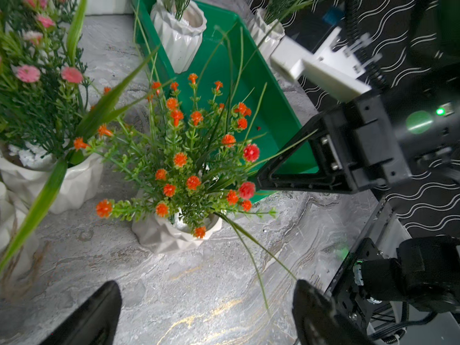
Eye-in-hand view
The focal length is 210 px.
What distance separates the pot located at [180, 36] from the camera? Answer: 12.8 in
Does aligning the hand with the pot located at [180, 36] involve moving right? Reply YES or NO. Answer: NO
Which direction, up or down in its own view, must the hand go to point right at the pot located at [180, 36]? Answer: up
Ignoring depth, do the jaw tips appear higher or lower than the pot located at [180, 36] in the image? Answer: lower
